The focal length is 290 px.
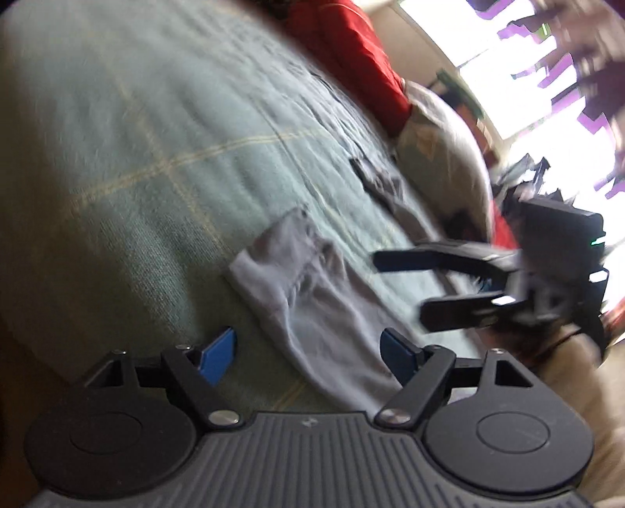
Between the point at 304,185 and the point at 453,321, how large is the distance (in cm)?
17.3

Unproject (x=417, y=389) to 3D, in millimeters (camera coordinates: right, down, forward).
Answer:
(30, 34, 71)

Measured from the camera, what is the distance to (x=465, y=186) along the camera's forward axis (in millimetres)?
674

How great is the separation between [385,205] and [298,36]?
0.63m

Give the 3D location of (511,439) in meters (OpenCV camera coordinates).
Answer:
(0.042, 0.037, 0.041)

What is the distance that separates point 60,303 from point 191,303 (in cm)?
6.4

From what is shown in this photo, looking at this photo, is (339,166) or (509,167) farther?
(509,167)

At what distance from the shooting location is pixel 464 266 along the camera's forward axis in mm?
209

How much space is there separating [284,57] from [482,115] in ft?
5.37

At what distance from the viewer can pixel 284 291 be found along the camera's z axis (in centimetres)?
17.2

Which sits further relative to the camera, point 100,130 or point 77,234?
point 100,130

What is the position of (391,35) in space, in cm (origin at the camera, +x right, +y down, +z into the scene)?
(67.6, -187.9, 177.4)

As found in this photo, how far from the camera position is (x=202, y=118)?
18.8cm

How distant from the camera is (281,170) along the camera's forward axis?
9.29 inches

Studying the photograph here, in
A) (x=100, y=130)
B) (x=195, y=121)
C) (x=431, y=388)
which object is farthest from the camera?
(x=195, y=121)

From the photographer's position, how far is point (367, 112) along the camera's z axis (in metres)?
0.69

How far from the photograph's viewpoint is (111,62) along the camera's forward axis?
0.14 metres

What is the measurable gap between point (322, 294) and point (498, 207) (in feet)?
7.17

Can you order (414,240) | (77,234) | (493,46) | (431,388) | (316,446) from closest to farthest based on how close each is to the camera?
(316,446) → (431,388) → (77,234) → (414,240) → (493,46)

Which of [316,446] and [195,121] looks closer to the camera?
[316,446]

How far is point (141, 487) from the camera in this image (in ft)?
0.11

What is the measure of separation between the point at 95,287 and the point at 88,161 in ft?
0.23

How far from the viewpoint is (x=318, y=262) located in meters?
0.20
